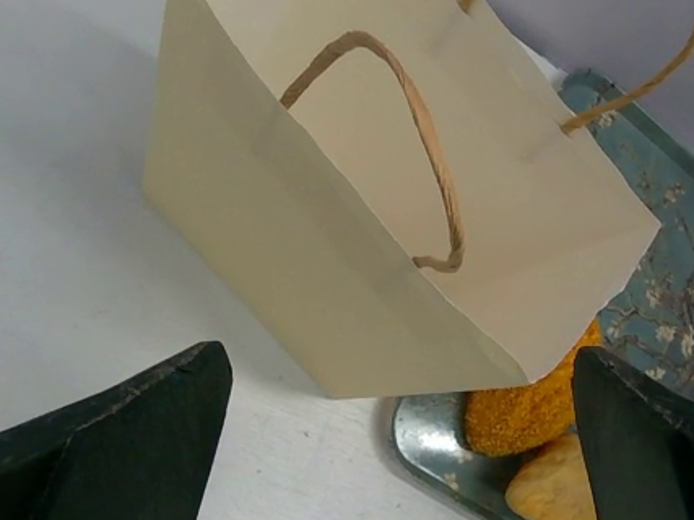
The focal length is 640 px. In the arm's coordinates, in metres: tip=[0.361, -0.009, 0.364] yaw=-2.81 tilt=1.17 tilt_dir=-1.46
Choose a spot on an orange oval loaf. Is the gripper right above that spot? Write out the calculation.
Orange oval loaf: at (525, 410)
Going straight down, the gripper lands at: (190, 410)
Offset right in the image ≈ 0.246 m
Offset up in the image ≈ 0.003 m
Image right, in the arm's axes = (cos(yaw), sin(yaw)) = (cos(-2.81), sin(-2.81)) = (-0.946, -0.326)
Image up, in the arm's axes = (-sin(yaw), cos(yaw)) = (0.326, -0.946)
Move = offset right · image right + offset up · image up = 0.246 · (-0.946, -0.326) + 0.003 · (0.326, -0.946) = (-0.232, -0.083) m
Target = tip + move = (0.361, -0.009) + (-0.232, -0.083) = (0.129, -0.092) m
Distance to move = √((-0.232)² + (-0.083)²) = 0.246 m
Lined up (within 0.02 m)? 0.246 ≥ 0.02, so no
